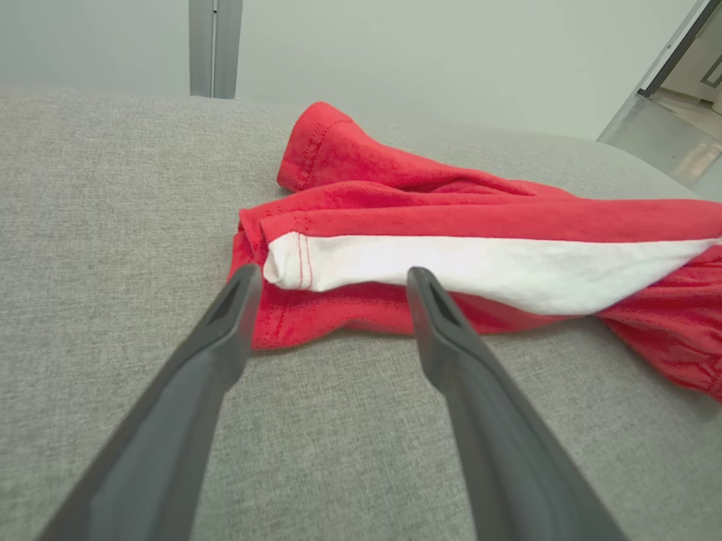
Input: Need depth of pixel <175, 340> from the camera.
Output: 13 centimeters.
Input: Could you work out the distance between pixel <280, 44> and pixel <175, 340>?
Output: 58 centimeters.
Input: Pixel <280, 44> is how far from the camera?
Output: 56 centimeters.
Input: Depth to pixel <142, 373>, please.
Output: 12 centimeters.
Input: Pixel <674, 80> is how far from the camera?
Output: 363 centimeters.
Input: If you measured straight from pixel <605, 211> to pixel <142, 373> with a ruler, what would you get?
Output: 22 centimeters.
